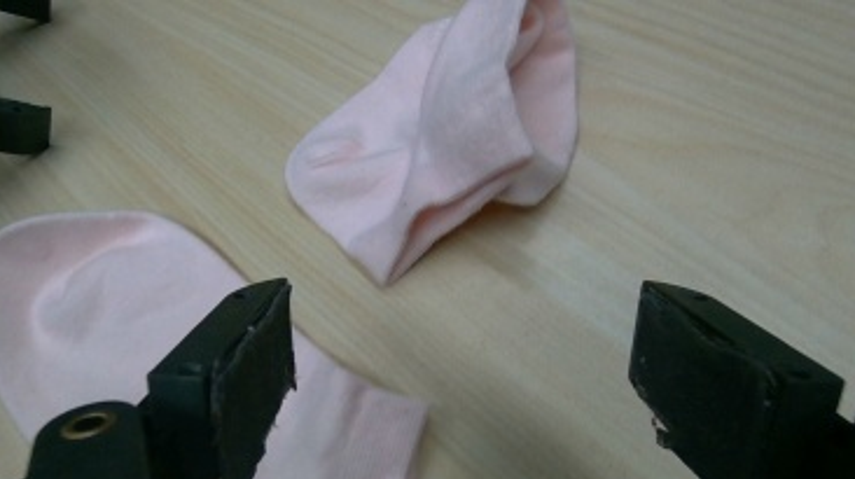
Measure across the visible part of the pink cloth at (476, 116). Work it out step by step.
True size ~ 11.7 cm
Edge pixels: (341, 246), (569, 29)
Size in pixels = sqrt((569 - 341)**2 + (246 - 29)**2) = 315 px
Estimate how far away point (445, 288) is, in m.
0.16
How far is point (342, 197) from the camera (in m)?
0.17
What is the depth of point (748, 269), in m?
0.14
